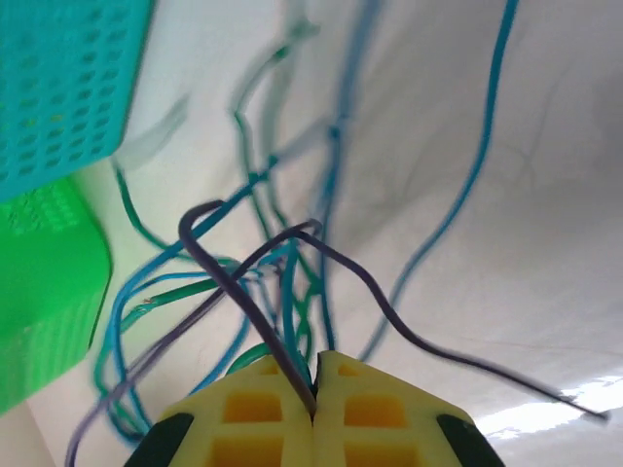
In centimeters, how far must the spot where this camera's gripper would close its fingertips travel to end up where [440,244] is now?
6.2

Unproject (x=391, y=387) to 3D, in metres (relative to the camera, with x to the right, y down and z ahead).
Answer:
(0.016, 0.029, 0.072)

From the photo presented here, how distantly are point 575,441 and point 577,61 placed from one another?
0.110 metres

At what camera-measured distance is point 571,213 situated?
0.103 metres

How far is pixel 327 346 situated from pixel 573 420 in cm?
9.3

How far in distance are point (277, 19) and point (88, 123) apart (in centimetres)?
12.9

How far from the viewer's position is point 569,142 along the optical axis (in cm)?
9.9

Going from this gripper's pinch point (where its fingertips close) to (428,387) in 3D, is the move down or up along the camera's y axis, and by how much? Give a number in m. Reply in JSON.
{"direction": "down", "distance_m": 0.025}

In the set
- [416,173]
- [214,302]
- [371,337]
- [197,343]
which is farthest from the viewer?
[197,343]

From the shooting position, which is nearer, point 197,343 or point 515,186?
point 515,186

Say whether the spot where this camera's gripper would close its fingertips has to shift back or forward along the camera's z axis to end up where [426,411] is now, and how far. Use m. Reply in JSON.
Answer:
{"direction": "back", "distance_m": 0.029}

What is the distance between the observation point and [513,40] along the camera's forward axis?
0.102m

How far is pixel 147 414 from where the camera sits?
326 mm

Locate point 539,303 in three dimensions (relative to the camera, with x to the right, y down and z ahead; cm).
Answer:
(6.9, 2.1, 11.3)

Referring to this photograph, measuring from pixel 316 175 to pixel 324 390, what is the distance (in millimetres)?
97

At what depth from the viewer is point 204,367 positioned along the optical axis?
0.804 feet

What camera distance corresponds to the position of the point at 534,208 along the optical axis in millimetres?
108

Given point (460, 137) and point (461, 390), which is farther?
point (461, 390)

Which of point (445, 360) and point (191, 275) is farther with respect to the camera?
point (191, 275)

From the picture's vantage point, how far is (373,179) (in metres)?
0.138

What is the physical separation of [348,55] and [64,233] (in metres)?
0.250

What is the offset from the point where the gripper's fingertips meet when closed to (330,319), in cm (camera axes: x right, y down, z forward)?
(0.8, 0.4, 7.3)

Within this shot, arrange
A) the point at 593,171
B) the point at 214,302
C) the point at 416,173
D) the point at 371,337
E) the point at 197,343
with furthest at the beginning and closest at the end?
the point at 197,343
the point at 214,302
the point at 371,337
the point at 416,173
the point at 593,171

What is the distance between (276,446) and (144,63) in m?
0.211

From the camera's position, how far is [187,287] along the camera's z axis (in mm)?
238

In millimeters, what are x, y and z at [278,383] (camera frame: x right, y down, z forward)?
(-6, 29, 74)

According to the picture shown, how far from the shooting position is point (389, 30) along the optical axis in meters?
0.121
